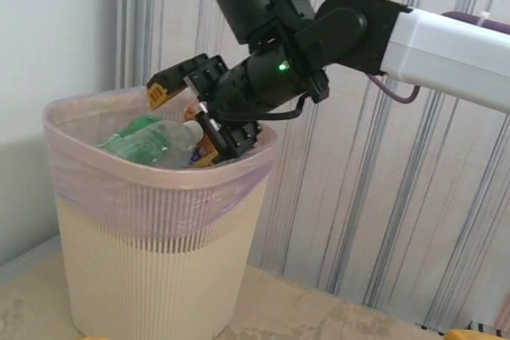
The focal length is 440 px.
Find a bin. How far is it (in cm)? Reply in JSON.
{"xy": [152, 274], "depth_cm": 47.0}
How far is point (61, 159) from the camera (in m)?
0.47
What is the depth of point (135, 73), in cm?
84.3
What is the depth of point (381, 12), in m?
0.34
